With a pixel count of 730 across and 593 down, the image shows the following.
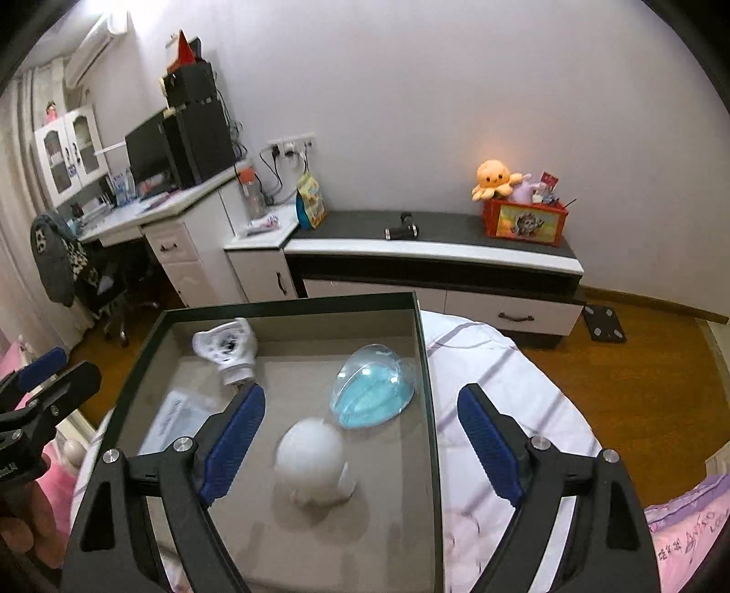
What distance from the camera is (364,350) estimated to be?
0.235 meters

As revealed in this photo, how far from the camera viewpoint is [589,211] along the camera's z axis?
917mm

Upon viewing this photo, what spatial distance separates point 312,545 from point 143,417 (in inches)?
8.09

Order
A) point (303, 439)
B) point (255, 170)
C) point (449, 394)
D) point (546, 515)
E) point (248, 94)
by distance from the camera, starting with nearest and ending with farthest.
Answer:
1. point (546, 515)
2. point (303, 439)
3. point (449, 394)
4. point (248, 94)
5. point (255, 170)

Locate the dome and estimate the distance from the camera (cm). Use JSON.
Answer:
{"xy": [372, 388], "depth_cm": 22.2}

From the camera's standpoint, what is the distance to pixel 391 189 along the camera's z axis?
1152 mm

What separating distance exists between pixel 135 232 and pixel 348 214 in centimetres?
101.2

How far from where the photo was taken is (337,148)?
107.6 centimetres

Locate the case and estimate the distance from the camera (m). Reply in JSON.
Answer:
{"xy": [178, 420], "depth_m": 0.191}

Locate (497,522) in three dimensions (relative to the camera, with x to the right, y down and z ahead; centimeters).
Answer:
(9.6, 14.7, 13.8)

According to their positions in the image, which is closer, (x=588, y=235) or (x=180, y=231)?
(x=180, y=231)

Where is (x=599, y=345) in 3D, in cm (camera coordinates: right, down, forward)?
(114.3, 15.3, 96.9)

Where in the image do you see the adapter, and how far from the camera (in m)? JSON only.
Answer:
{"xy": [228, 349], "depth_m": 0.240}

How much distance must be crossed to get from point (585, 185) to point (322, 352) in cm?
133.2

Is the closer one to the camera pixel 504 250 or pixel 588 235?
pixel 504 250

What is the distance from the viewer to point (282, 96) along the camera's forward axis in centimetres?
93.0

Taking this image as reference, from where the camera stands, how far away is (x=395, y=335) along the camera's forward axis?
0.862 ft

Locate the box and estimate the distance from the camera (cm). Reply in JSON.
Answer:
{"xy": [292, 304], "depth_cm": 25.6}

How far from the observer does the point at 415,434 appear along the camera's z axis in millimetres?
200

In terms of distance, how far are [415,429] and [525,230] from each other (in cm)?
100.0

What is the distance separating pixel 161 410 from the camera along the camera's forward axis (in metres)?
0.198
